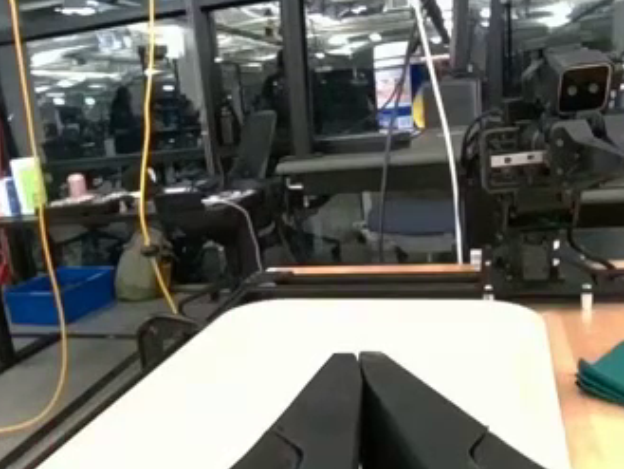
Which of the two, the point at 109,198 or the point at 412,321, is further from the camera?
the point at 109,198

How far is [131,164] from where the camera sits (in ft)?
12.35

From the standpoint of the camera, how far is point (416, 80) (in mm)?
1431

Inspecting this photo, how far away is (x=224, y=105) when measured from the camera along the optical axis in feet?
11.75

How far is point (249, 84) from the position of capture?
355.5cm

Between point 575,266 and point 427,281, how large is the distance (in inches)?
6.95

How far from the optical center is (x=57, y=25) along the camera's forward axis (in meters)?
3.79

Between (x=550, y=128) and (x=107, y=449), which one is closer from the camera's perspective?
(x=107, y=449)

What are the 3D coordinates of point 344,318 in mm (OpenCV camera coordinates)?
(37, 99, 723)

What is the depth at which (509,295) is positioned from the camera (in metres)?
0.74

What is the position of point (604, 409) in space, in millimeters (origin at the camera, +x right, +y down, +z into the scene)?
(231, 139, 487)

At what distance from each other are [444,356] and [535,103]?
0.27 meters

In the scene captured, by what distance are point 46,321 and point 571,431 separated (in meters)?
3.23

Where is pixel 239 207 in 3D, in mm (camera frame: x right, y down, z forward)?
(-251, -89, 2121)

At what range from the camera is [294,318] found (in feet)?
2.41

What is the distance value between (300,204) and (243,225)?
84.5 centimetres

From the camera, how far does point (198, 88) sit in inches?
140.15

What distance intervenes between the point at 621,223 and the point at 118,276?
294.4 cm

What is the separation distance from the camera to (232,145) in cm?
355.9

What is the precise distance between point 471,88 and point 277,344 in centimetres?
70.6

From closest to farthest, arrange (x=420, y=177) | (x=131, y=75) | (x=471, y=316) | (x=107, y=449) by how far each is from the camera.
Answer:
1. (x=107, y=449)
2. (x=471, y=316)
3. (x=420, y=177)
4. (x=131, y=75)

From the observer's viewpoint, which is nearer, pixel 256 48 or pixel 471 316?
pixel 471 316

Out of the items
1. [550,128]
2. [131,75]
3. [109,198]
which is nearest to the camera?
[550,128]
